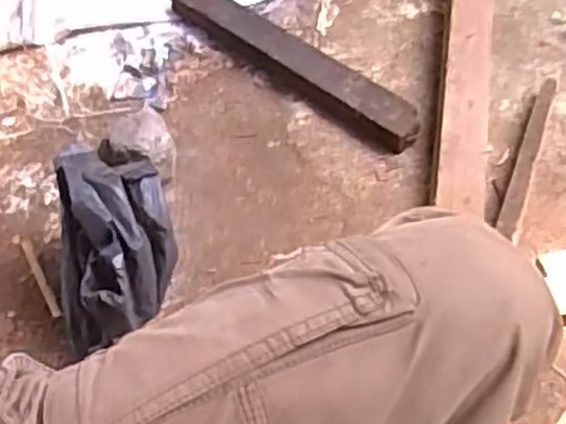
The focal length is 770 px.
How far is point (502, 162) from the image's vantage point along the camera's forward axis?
102.2cm

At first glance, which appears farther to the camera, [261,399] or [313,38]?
[313,38]

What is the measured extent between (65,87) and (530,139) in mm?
681

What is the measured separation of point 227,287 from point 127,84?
79.9 cm

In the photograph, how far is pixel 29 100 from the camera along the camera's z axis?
1168 millimetres

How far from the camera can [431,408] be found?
386 mm

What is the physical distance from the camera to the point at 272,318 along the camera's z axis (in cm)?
38.1

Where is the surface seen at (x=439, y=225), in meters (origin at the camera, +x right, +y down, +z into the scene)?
(0.084, 0.007, 0.421)

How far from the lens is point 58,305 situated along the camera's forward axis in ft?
3.011

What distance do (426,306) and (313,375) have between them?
66mm

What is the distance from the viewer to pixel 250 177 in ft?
3.398

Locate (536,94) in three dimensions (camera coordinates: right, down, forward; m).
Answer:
(0.343, -0.159, 1.064)

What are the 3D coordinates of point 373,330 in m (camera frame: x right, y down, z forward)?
(0.043, 0.058, 0.376)

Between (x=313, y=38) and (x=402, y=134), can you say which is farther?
(x=313, y=38)

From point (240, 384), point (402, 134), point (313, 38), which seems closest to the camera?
point (240, 384)

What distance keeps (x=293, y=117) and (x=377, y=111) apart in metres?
0.124

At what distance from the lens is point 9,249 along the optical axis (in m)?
0.986

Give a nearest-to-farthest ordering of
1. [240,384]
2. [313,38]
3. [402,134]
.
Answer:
1. [240,384]
2. [402,134]
3. [313,38]

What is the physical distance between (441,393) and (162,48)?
90.0cm

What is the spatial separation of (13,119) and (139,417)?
0.875m

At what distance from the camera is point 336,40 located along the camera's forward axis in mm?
1199

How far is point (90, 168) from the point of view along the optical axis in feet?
2.743

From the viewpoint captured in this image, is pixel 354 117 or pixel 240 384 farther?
pixel 354 117
